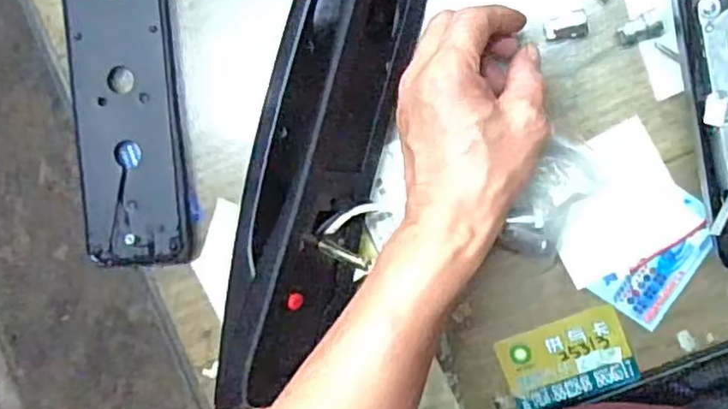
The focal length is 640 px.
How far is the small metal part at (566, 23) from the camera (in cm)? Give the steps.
Edges: (543, 28), (587, 21)
Actual span ≈ 2.9 cm
Span in the image = √((587 - 543)² + (28 - 21)²) = 45 px
Distance = focal length · actual span / span in the image = 640 · 2.9 / 45 = 41.2 cm
